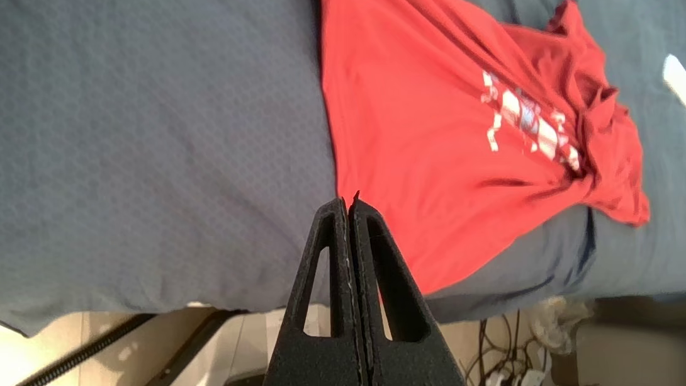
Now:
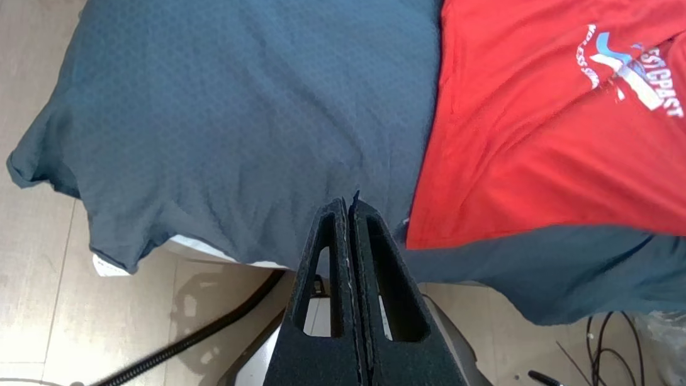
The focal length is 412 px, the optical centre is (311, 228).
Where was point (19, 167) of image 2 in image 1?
out of view
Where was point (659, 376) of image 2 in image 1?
[530, 329]
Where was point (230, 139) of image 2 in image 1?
[150, 255]
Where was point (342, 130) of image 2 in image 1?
[279, 231]
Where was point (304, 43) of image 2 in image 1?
[240, 139]
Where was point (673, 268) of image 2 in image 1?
[561, 296]
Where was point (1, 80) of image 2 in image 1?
out of view
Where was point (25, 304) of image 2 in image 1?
out of view
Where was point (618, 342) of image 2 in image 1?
hidden
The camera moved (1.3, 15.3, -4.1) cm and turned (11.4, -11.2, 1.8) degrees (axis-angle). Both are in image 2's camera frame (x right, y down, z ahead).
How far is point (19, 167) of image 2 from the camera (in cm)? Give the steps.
Same point in image 1: out of view, so can't triangulate
Estimated depth ≈ 37.4 cm
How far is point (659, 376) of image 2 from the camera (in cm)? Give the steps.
Same point in image 1: (530, 329)
Lens distortion: small
Without the rotation = (530, 329) rotated by (-11.4, 11.2, -1.8) degrees = (677, 434)
Shift in y = 434 − 376 = 58 px
Pixels from centre = 434 − 228 = 206 px
Depth = (focal length × move down − pixels from centre × move ahead) / shift = (412 × 15.3 − 206 × (-4.1)) / 58 = (6303.6 − (-844.6)) / 58 = 7148.2 / 58 = 123.2 cm
